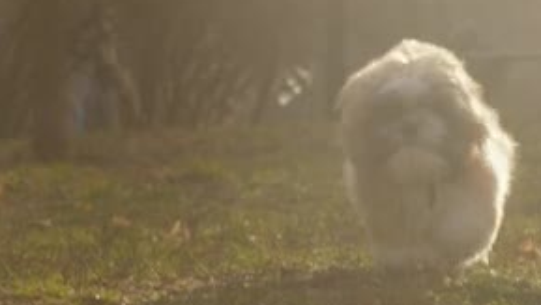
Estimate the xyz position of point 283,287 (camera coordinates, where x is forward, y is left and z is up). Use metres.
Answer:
(9.41, -0.06, -0.66)

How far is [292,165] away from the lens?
59.0 feet

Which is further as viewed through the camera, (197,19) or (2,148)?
(197,19)

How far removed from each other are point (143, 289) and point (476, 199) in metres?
1.71

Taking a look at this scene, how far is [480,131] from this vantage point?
9.41 m

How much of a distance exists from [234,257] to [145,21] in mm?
19349

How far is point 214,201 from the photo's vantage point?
1509 cm

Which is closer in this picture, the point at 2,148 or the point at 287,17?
the point at 2,148

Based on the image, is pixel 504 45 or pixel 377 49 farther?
pixel 504 45

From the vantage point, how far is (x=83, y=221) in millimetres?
13721

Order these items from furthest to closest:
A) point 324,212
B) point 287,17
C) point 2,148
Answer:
point 287,17 > point 2,148 > point 324,212

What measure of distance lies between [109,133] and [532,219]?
12.1 metres

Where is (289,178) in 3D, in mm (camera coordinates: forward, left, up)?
(16485, -160, -224)

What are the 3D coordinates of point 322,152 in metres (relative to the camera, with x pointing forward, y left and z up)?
(19.57, -0.53, 0.00)

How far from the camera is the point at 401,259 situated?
381 inches

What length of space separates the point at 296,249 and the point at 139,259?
41.4 inches

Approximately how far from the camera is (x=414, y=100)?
9.12m

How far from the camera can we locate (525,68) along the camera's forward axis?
45715 mm

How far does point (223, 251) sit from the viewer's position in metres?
11.3

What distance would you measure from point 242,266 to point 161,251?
41.2 inches

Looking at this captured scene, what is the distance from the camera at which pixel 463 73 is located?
31.2 feet

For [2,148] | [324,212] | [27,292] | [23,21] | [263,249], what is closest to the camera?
[27,292]

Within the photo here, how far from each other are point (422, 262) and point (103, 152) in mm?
11350
